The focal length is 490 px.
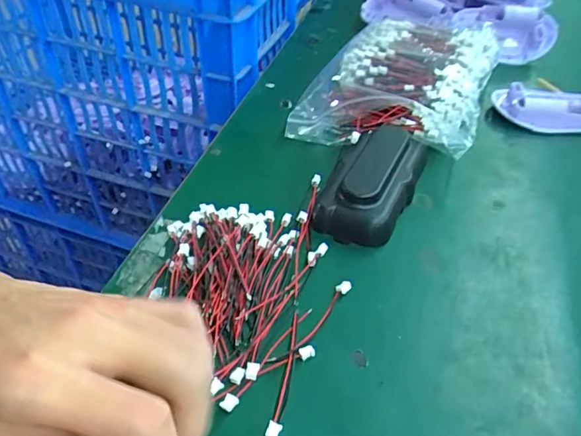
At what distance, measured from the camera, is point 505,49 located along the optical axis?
460 millimetres

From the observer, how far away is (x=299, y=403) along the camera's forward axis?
231mm

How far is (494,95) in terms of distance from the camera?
1.335ft

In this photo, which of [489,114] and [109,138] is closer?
[489,114]

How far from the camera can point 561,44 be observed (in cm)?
67.6

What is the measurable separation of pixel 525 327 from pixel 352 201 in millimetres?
116

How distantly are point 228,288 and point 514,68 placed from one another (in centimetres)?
36.1

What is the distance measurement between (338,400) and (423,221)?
0.450ft

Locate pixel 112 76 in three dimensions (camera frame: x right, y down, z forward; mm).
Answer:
(-190, -151, 527)

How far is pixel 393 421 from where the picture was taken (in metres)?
0.227

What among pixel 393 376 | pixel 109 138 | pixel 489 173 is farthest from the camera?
pixel 109 138

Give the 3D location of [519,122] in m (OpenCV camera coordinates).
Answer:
(0.178, -0.074, 0.383)

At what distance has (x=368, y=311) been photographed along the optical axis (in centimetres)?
26.7

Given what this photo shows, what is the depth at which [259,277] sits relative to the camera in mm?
279

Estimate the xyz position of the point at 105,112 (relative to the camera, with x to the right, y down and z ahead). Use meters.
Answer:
(-0.218, -0.123, 0.580)

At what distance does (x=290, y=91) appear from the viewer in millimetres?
416

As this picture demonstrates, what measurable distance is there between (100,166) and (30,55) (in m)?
0.154

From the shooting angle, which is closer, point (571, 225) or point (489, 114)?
point (571, 225)

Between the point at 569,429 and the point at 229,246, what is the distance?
19.0 centimetres

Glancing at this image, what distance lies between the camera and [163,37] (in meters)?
0.480

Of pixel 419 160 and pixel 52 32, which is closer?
pixel 419 160

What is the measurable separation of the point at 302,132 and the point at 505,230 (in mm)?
163

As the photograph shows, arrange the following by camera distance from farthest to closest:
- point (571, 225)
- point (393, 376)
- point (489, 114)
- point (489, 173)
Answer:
point (489, 114)
point (489, 173)
point (571, 225)
point (393, 376)
